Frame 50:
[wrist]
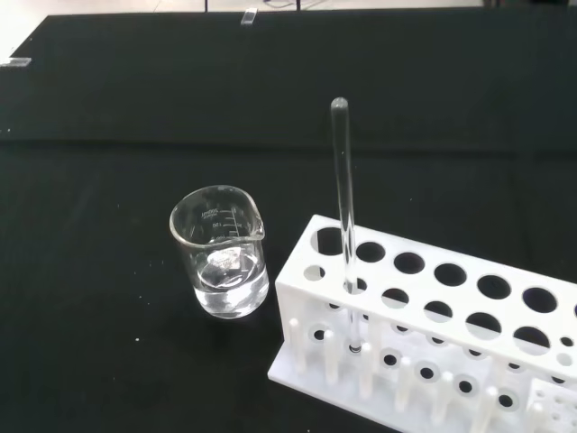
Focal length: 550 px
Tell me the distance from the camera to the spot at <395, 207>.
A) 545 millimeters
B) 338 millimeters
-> A)
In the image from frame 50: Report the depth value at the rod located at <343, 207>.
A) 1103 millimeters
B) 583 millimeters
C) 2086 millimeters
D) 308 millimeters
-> D)
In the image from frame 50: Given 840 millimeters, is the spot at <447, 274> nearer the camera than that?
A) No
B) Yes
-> B)
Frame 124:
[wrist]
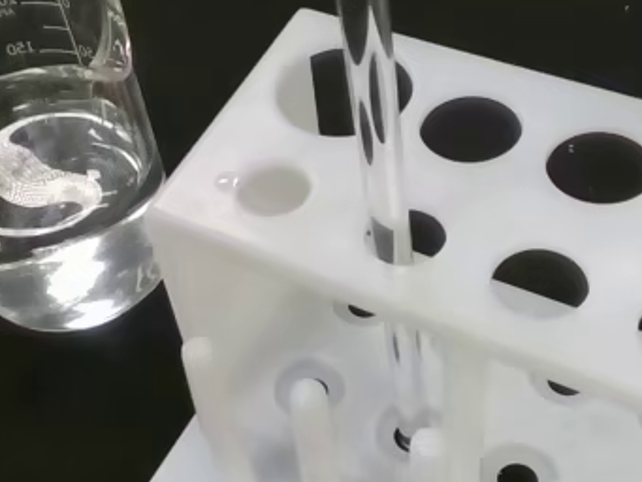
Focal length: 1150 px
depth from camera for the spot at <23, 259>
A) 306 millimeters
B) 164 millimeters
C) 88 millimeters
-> A)
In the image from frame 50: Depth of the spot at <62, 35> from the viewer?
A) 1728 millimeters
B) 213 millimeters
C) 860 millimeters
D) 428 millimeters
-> C)
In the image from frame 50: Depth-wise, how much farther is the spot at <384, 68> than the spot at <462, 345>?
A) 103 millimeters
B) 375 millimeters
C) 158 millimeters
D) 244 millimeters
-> B)
